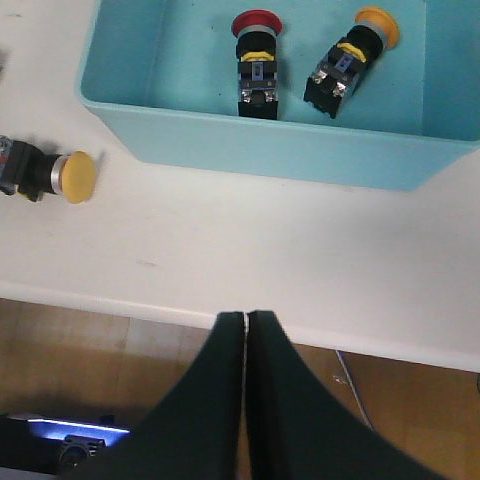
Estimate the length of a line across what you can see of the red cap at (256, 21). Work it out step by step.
True size: about 3.6 cm
Endpoints: (233, 22), (280, 21)
Apparent size = sqrt((280 - 233)^2 + (22 - 21)^2) = 47 px
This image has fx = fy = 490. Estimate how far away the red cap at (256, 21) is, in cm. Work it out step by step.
Depth = focal length * true size / apparent size = 490 * 3.6 / 47 = 37.5 cm
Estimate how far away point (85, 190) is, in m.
0.370
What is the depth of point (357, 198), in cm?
37.7
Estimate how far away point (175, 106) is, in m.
0.397
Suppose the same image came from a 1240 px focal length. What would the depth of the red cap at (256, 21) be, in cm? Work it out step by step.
Depth = focal length * true size / apparent size = 1240 * 3.6 / 47 = 95.0 cm
